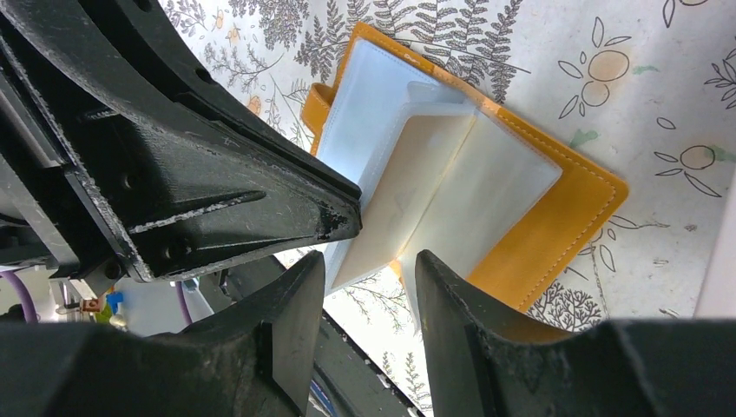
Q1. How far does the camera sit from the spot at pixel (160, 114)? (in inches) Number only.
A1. 4.6

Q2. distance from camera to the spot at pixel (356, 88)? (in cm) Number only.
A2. 19.7

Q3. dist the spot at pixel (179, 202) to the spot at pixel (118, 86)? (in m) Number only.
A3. 0.044

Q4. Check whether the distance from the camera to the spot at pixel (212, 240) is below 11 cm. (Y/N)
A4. N.

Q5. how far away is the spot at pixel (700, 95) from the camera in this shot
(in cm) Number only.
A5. 11.9

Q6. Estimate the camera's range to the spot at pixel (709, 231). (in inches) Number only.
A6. 4.8

